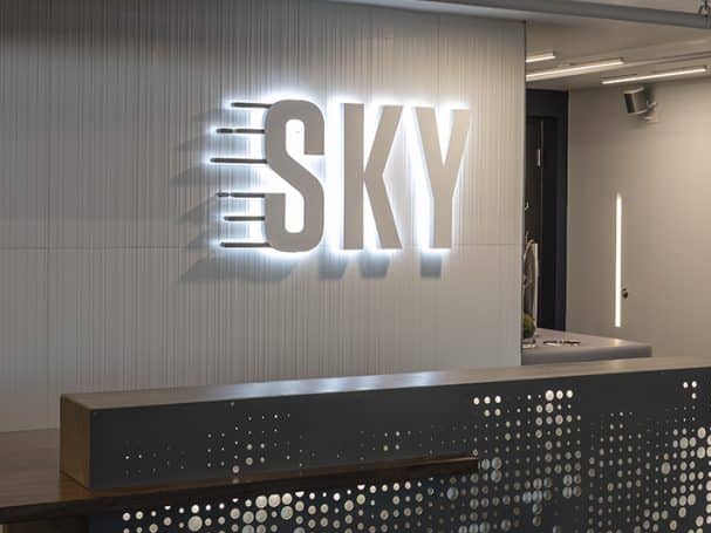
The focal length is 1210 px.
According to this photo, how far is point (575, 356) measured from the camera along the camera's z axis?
6863mm

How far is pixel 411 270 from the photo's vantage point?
6127 mm

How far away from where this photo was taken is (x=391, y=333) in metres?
6.10

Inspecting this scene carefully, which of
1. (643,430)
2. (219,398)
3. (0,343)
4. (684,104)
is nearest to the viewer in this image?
(219,398)

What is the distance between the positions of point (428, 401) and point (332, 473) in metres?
0.44

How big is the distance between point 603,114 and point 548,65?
1720mm

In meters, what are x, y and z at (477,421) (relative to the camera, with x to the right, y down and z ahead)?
(0.39, 0.50, 3.91)

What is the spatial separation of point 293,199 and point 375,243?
0.50 m

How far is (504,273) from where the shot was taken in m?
6.40

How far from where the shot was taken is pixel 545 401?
4.04 metres

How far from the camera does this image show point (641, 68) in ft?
27.3

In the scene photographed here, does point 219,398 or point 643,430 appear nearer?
point 219,398

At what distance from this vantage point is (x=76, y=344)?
5.32 metres

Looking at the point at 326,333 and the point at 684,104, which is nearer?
the point at 326,333

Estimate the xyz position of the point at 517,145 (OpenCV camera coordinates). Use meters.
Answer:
(0.86, -0.64, 6.39)

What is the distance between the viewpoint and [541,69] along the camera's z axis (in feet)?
28.0

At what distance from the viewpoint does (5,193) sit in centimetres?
515

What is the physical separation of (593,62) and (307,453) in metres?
5.26

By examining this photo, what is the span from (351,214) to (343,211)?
4 centimetres

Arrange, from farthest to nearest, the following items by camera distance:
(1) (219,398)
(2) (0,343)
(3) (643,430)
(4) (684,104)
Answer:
1. (4) (684,104)
2. (2) (0,343)
3. (3) (643,430)
4. (1) (219,398)

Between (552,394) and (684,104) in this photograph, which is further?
(684,104)

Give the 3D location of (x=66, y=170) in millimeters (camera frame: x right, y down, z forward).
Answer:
(-1245, -415, 5279)

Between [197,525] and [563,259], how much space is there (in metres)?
7.27
